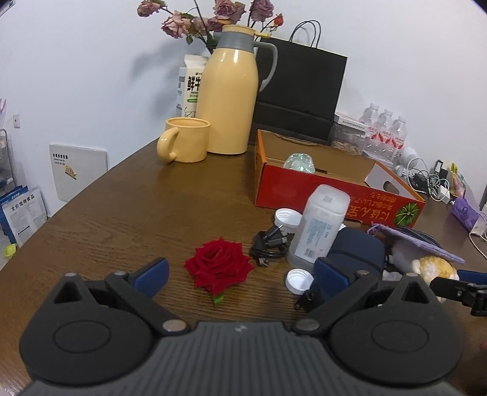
1. Estimate the white plastic container's real width, not how big it looks in the image.
around 4.1 cm
2. Checking: how far is the black paper bag at (299, 91) from the red cardboard box at (284, 188)?
around 39.1 cm
3. How much distance separates the camera from the red cardboard box?
around 32.6 cm
